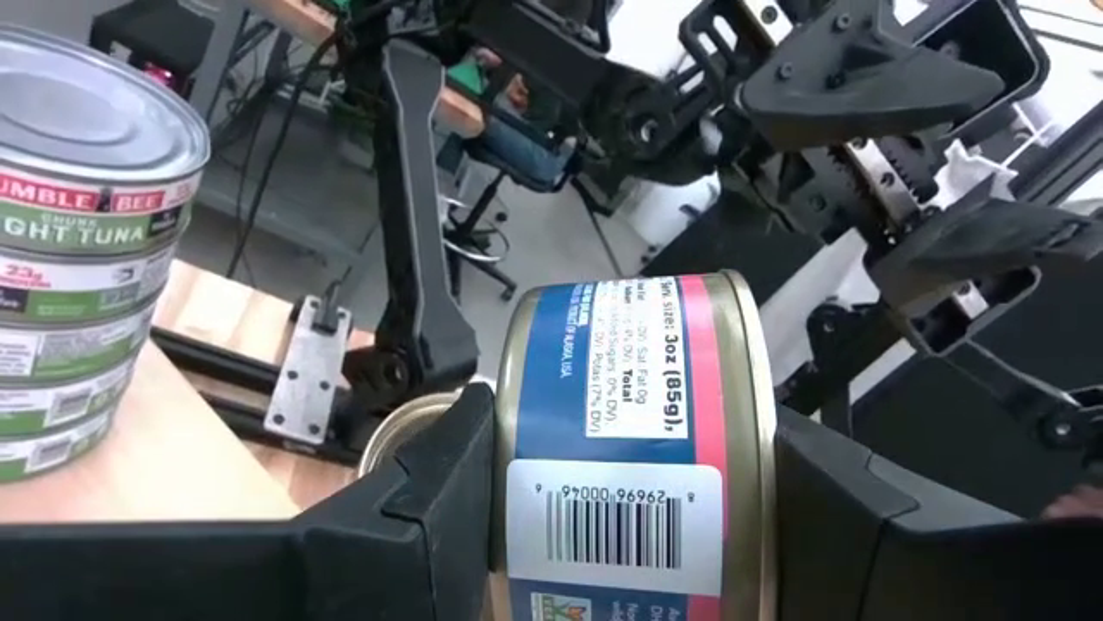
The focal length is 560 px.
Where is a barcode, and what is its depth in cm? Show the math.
Pixel: (623, 533)
Edges: (547, 527), (681, 533)
Size in pixels = √((681 − 547)² + (533 − 527)²) = 134 px
Physical size ≈ 2.0 cm
Distance from the camera = focal length × physical size ÷ size in pixels = 560 × 2.0 ÷ 134 = 8.4 cm
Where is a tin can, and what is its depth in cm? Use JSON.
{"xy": [97, 178], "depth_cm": 16.1}
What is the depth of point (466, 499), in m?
0.072
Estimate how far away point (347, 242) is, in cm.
209.1
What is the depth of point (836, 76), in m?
0.200
